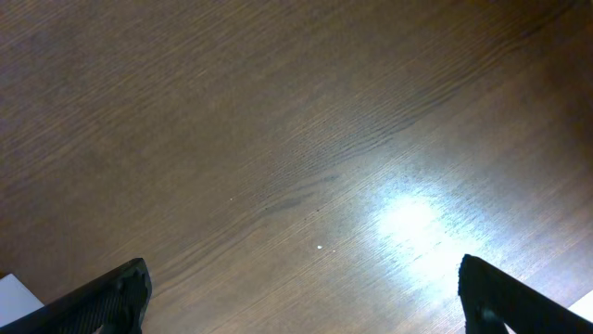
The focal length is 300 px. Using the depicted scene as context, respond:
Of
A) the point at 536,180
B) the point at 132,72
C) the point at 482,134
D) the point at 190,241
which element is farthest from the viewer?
the point at 536,180

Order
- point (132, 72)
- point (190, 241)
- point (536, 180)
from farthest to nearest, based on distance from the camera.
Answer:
point (536, 180) > point (190, 241) > point (132, 72)

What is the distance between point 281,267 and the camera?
0.347 meters

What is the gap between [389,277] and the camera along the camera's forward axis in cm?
37.6

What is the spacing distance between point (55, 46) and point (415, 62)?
35.9cm

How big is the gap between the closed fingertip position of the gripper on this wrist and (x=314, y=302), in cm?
29.9

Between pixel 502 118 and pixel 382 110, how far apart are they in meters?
0.161

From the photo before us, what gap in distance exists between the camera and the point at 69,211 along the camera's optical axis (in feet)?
0.968

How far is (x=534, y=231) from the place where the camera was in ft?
1.331

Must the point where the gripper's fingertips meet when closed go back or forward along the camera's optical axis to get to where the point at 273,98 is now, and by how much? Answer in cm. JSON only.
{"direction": "forward", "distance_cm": 21.9}

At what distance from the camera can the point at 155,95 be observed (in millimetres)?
292

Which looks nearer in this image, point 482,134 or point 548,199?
point 482,134

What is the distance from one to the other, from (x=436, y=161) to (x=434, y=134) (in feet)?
0.109

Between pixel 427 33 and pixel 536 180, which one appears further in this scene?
pixel 536 180

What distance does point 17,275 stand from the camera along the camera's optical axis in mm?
296

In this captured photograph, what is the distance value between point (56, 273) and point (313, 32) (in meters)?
0.359

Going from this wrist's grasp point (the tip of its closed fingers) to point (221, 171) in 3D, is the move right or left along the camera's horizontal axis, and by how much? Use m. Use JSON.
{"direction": "left", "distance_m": 0.075}

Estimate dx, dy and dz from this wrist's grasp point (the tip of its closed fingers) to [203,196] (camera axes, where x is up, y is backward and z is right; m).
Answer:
(0.003, -0.222, -0.095)

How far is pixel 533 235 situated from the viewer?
40.6 cm

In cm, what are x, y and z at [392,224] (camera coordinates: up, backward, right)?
(-7.1, -36.4, 11.9)

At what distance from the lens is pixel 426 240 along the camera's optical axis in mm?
377

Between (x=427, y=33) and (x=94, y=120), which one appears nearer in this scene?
(x=94, y=120)

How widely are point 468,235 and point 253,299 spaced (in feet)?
0.930

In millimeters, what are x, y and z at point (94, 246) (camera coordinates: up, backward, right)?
(-82, -305, -203)

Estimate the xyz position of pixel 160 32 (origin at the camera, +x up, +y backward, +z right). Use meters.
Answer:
(0.127, -0.284, -0.126)

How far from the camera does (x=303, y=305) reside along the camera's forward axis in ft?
1.182

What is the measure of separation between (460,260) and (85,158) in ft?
1.480
